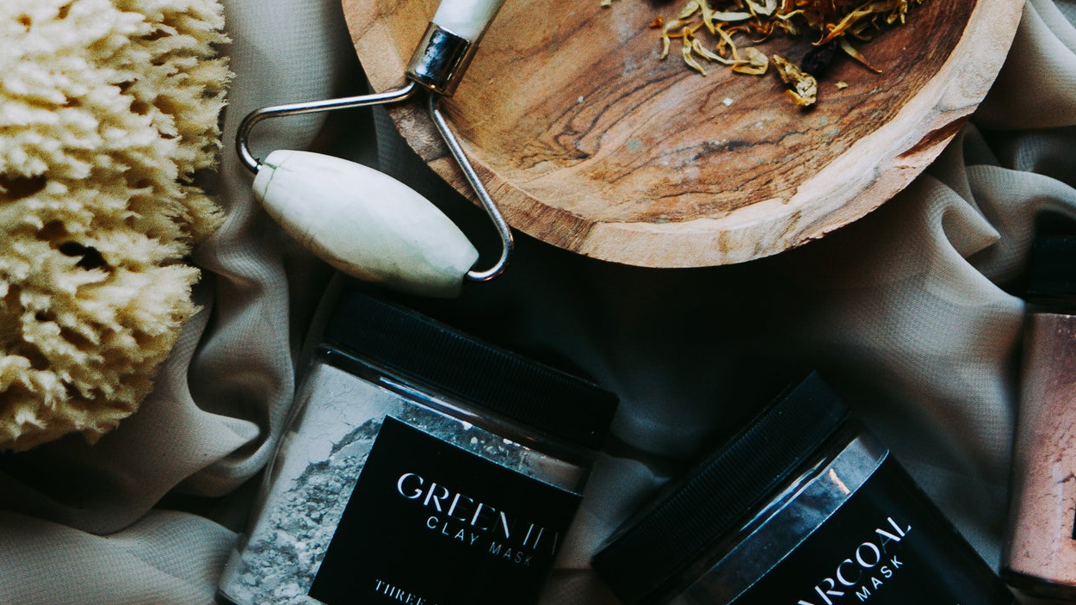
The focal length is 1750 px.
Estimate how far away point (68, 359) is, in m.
0.29
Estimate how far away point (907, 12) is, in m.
0.34
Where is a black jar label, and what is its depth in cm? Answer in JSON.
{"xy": [443, 546], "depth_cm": 31.0}
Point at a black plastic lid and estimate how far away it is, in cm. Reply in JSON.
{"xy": [471, 369], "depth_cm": 31.3}
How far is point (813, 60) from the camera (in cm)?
34.2
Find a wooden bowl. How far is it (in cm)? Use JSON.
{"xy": [597, 62], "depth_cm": 35.1}
